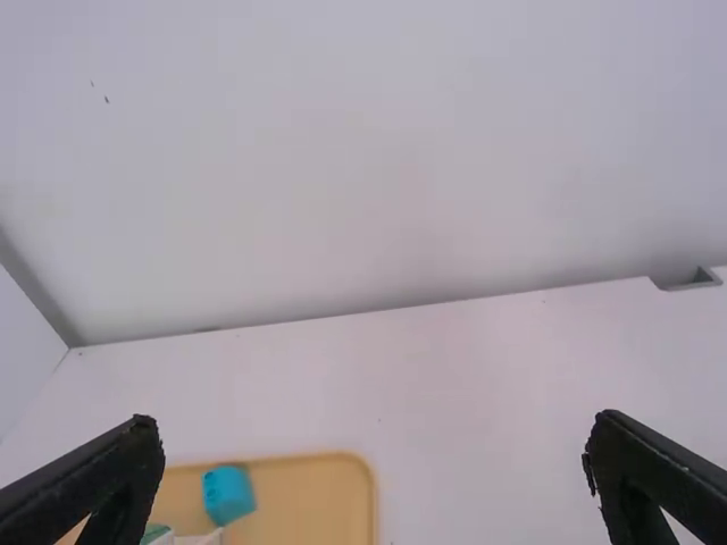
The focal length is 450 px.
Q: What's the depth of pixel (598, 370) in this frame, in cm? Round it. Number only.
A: 41
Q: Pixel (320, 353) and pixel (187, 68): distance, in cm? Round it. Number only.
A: 31
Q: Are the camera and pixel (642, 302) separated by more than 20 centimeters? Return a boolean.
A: true
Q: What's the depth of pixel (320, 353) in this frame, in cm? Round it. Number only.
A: 50
